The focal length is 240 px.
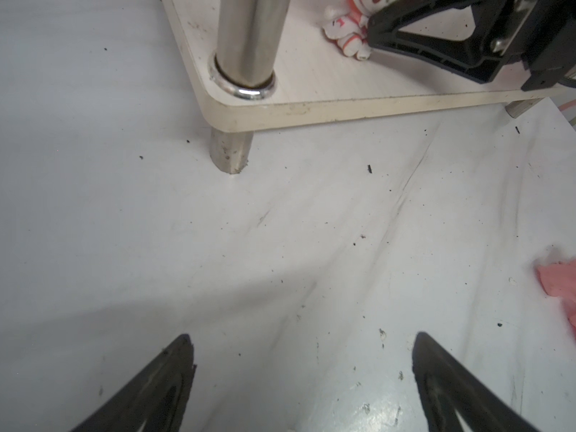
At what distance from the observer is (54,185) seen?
5.26 inches

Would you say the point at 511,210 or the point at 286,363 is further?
the point at 511,210

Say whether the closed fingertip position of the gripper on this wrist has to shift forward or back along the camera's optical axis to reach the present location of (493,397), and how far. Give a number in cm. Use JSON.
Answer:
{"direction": "back", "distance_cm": 3.4}

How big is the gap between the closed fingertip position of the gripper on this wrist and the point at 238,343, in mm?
50

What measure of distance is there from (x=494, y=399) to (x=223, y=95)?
5.19 inches

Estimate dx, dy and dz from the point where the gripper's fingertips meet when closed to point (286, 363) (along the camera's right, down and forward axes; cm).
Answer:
(-0.6, 2.7, 3.9)

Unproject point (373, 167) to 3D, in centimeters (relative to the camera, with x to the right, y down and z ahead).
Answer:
(7.8, -4.1, 21.4)

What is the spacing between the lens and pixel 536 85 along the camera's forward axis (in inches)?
5.14

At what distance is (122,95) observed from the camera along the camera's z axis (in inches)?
6.47

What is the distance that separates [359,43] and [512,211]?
0.260 meters

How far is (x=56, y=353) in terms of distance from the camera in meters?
0.111

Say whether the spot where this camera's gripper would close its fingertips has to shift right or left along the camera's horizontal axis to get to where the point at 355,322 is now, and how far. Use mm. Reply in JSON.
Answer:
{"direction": "right", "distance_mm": 38}

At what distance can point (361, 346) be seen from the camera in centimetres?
15.0

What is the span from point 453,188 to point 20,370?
1.051ft

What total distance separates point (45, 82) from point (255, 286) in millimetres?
168

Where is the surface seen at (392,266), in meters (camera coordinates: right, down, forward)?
(0.080, 0.035, 0.180)

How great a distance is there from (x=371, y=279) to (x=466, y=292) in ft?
0.307

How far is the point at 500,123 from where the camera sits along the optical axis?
1.102 ft

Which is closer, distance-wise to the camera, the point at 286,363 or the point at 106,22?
the point at 286,363

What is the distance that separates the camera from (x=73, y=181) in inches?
5.39

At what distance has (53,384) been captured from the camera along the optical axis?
107mm

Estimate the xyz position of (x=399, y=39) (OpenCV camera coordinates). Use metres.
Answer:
(0.065, -0.095, 0.133)

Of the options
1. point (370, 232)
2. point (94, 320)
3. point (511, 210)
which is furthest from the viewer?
point (511, 210)

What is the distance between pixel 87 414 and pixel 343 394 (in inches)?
4.65

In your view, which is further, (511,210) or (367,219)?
(511,210)

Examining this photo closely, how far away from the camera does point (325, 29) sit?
0.485 feet

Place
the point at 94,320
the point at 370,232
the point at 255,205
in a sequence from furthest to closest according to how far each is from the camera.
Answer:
the point at 370,232, the point at 255,205, the point at 94,320
